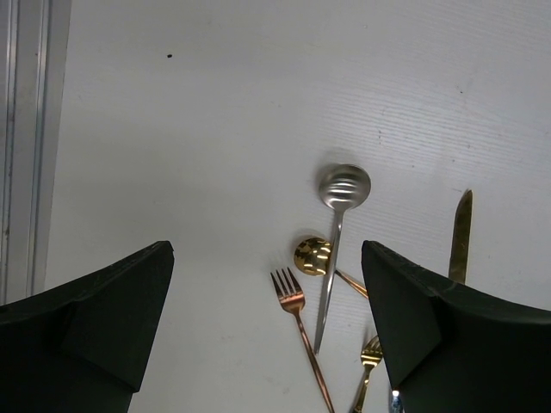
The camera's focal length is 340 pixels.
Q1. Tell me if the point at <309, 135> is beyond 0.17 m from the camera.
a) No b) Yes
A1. b)

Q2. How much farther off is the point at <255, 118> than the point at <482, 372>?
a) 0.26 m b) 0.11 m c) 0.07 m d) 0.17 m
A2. a)

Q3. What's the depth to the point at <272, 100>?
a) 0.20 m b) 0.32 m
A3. b)

